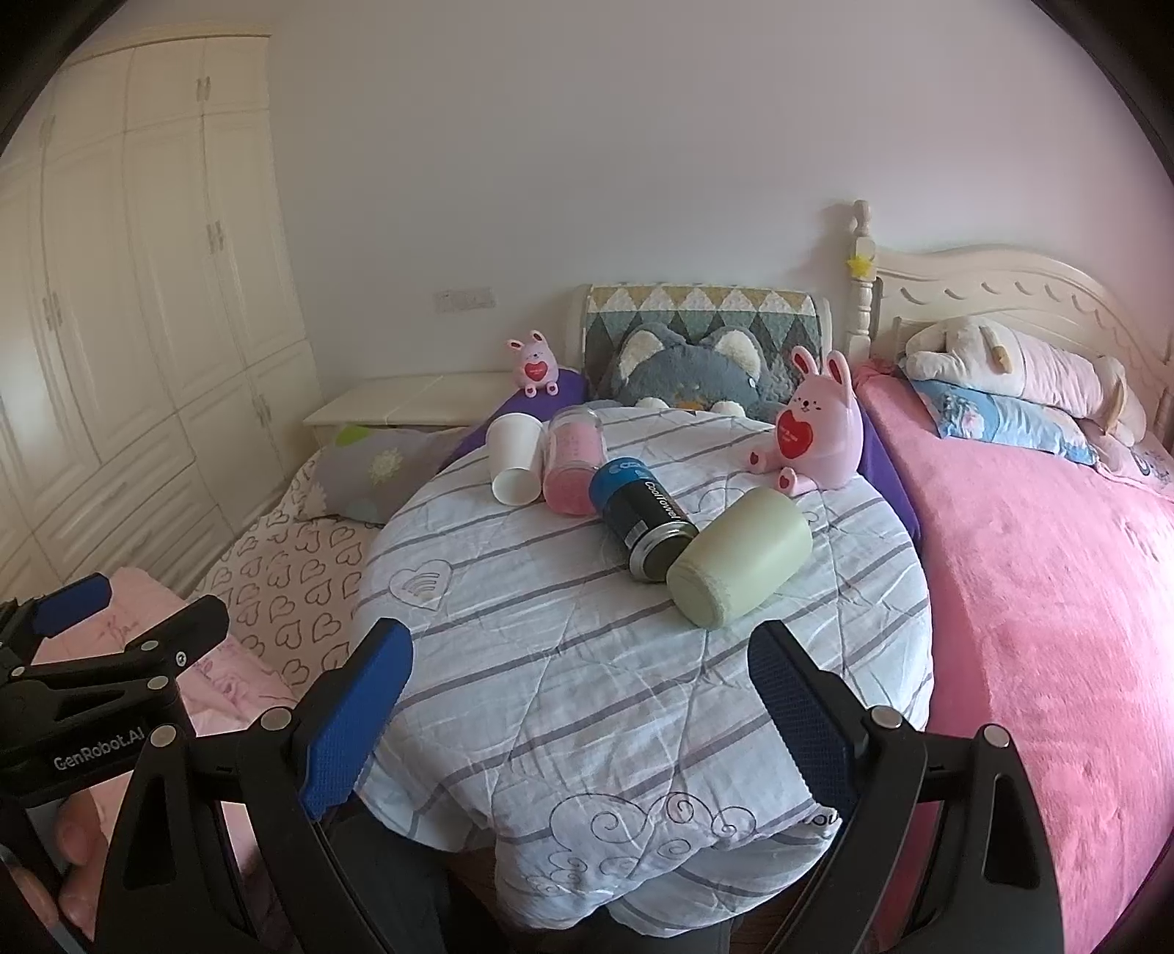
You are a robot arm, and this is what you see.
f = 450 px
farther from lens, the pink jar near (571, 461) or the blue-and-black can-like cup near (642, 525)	pink jar
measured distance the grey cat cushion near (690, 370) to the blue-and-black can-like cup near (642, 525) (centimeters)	79.5
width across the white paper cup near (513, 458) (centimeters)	5.6
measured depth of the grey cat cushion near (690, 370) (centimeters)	103.9
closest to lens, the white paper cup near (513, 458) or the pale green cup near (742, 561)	pale green cup
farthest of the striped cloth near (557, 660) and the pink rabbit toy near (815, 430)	pink rabbit toy
